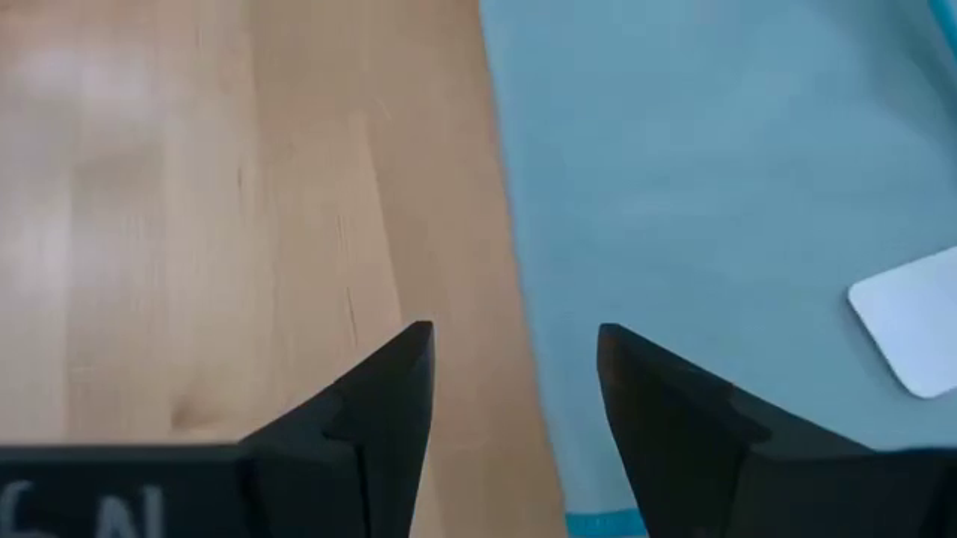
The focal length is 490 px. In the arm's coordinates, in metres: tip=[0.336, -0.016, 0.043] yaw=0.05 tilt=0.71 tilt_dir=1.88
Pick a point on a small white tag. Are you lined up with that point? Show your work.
Small white tag: at (912, 323)
Going straight down, the gripper lands at: (545, 376)
Gap right in the picture ≈ 0.106 m
Gap up in the picture ≈ 0.014 m
Picture right, in the arm's axes = (cos(yaw), sin(yaw)) = (cos(0.05), sin(0.05)) = (0.999, 0.050)
Picture up, in the arm's axes = (-sin(yaw), cos(yaw)) = (-0.050, 0.999)
Move = gap right × picture right + gap up × picture up = 0.106 × (0.999, 0.050) + 0.014 × (-0.050, 0.999) = (0.105, 0.019) m
New position = tip + move = (0.336, -0.016) + (0.105, 0.019) = (0.441, 0.003) m
Length of the move = √(0.105² + 0.019²) = 0.107 m
Lined up (within 0.02 m)? 0.107 ≥ 0.02, so no
